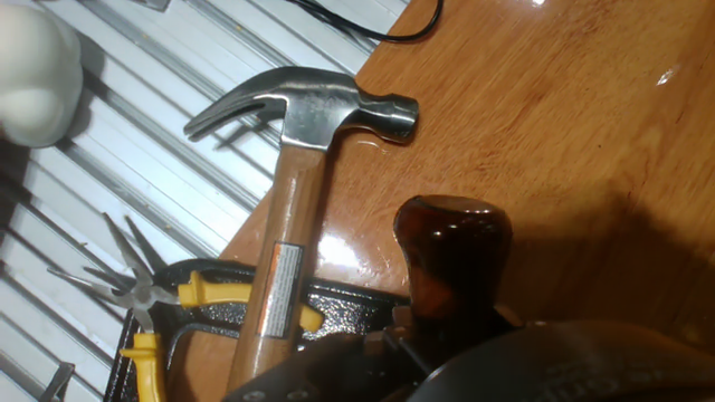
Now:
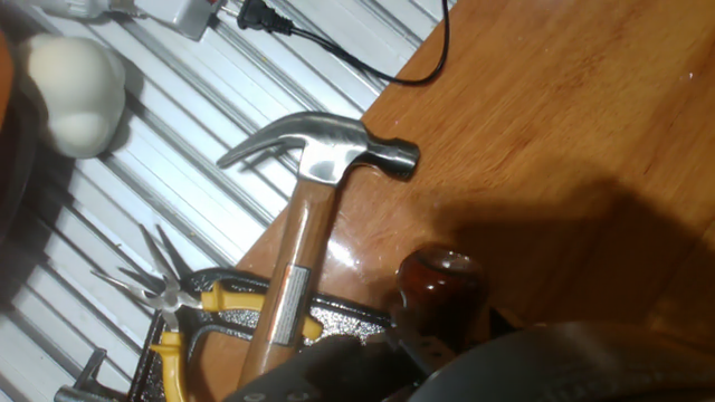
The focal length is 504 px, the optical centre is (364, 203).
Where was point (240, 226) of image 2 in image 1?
[223, 214]
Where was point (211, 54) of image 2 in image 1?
[180, 25]
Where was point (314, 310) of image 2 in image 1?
[312, 299]
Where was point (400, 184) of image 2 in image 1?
[400, 153]
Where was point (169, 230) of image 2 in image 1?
[140, 222]
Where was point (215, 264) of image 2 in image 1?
[194, 256]
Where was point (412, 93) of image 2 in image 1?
[407, 51]
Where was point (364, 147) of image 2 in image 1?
[356, 106]
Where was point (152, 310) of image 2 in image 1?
[123, 312]
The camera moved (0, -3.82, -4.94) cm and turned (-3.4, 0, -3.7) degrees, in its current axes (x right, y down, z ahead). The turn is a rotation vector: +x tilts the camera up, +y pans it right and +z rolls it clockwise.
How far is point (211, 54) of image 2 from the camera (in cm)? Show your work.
Match in image 1: (180, 25)
Lens distortion: small
Corrected for the turn = (180, 25) rotated by (3.4, 0, 3.7) degrees = (189, -21)
Shift in y = -21 - 54 = -75 px
Pixels from centre = -21 - 203 = -224 px
Depth = (focal length * move down - pixels from centre * move ahead) / shift = (504 * (-3.82) - (-224) * (-4.94)) / (-75) = (-1925.28 - 1106.56) / (-75) = -3031.84 / (-75) = 40.4 cm
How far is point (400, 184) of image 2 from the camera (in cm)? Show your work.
Match in image 1: (400, 153)
Lens distortion: small
Corrected for the turn = (400, 153) rotated by (3.4, 0, 3.7) degrees = (404, 125)
Shift in y = 125 - 184 = -59 px
Pixels from centre = 125 - 203 = -78 px
Depth = (focal length * move down - pixels from centre * move ahead) / shift = (504 * (-3.82) - (-78) * (-4.94)) / (-59) = (-1925.28 - 385.32) / (-59) = -2310.6 / (-59) = 39.2 cm
